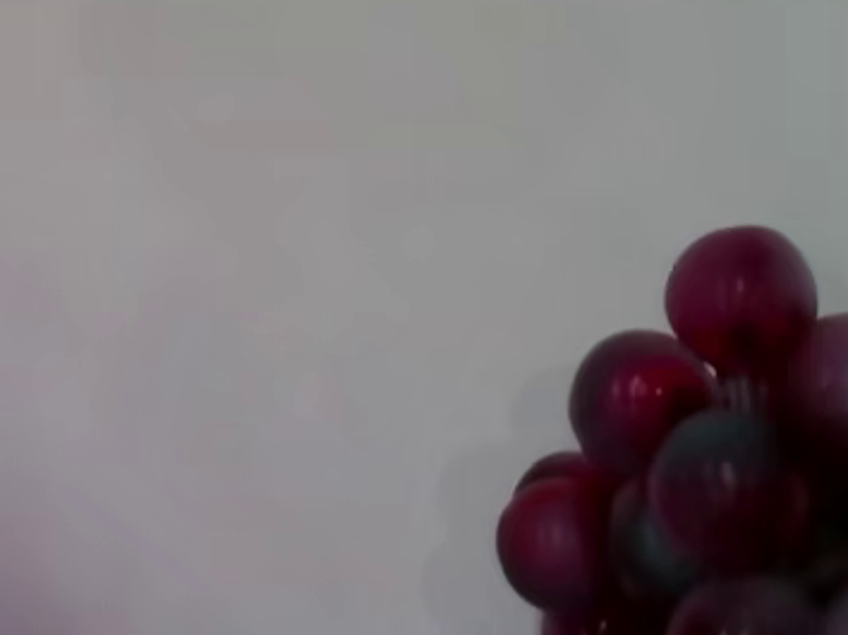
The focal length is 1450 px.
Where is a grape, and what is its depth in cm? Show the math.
Position in the image: (760, 319)
Edges: (696, 349), (789, 242)
Apparent size = √((789 - 696)² + (349 - 242)²) = 142 px
Physical size ≈ 1.8 cm
Depth = focal length · physical size / apparent size = 1450 · 1.8 / 142 = 18.4 cm
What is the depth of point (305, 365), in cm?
25.7
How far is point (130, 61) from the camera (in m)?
0.304
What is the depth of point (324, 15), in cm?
29.9
